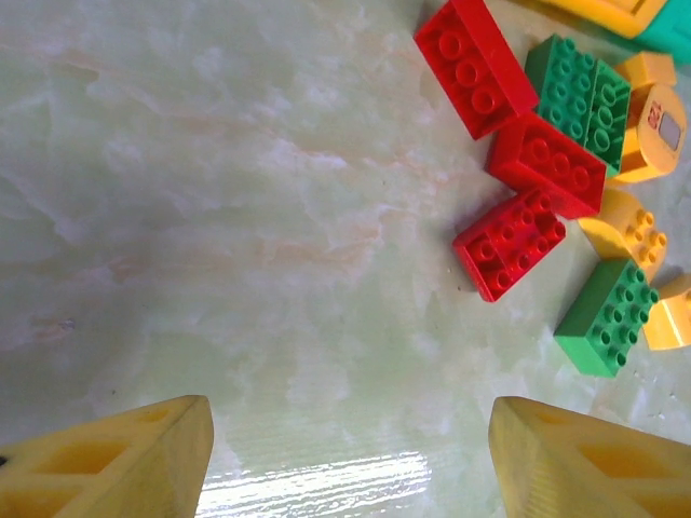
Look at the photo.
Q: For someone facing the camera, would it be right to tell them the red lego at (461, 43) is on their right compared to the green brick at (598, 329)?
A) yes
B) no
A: A
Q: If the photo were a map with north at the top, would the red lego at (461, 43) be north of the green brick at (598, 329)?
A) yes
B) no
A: A
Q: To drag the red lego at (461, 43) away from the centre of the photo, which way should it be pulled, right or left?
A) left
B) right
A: B
